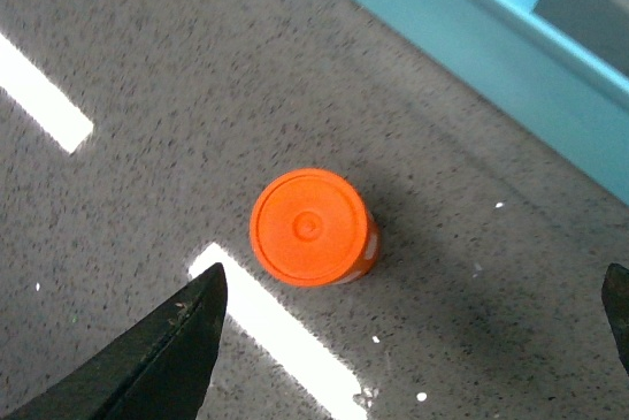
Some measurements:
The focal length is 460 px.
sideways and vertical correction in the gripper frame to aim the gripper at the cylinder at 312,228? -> 29 millimeters to the left; 35 millimeters down
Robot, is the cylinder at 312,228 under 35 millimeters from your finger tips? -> no
